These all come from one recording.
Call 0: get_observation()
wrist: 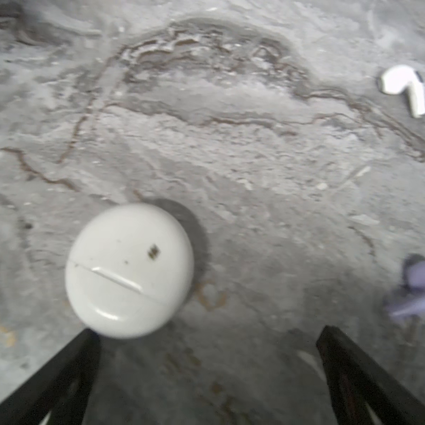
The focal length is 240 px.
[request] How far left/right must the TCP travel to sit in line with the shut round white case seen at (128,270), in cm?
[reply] About 2.9 centimetres to the left, I think.
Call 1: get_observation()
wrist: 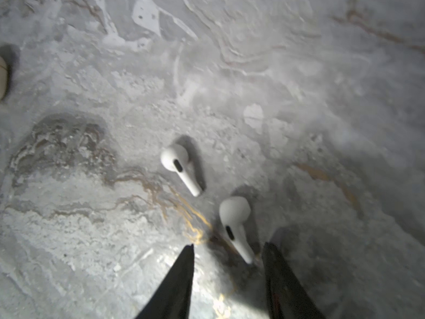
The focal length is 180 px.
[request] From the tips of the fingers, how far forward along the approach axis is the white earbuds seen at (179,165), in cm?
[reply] 2.6 centimetres more.
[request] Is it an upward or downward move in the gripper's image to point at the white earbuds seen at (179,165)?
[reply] Go up to aim at the white earbuds seen at (179,165).
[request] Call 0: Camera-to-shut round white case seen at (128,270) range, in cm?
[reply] The depth is 8.7 centimetres.
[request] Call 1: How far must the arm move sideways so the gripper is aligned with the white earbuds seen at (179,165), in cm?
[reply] Looks like 2.6 centimetres to the left.
